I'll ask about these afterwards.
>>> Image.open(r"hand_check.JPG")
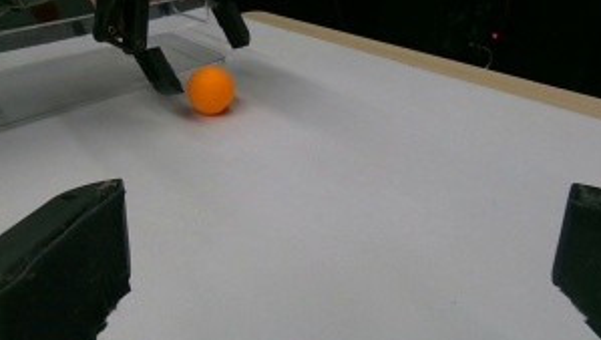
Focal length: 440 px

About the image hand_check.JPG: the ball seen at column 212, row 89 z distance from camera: 358mm
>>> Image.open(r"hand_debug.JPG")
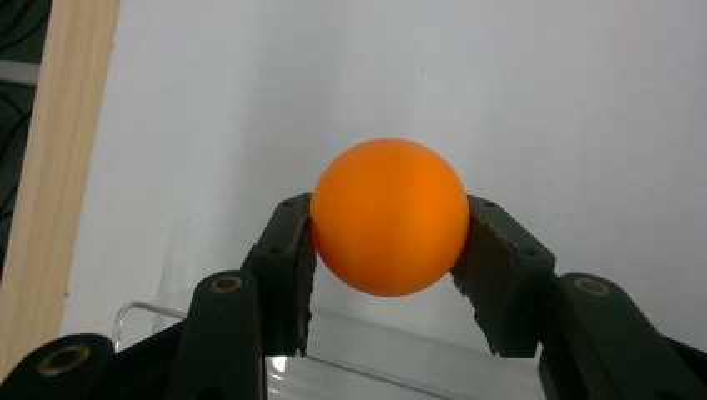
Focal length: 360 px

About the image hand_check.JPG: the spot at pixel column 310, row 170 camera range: 301mm
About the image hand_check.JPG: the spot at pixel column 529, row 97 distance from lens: 416mm
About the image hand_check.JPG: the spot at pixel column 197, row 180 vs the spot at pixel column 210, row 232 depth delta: 44mm
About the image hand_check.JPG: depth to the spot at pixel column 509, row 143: 323mm
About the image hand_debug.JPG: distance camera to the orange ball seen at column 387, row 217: 72mm
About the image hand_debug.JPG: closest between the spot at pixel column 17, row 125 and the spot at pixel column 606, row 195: the spot at pixel column 606, row 195
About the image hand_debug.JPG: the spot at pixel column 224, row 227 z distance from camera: 263mm
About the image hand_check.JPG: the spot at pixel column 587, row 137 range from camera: 326mm
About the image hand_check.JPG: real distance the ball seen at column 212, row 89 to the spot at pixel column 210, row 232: 149mm
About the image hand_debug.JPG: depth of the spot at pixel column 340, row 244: 76mm
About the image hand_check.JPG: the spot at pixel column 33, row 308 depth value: 58mm
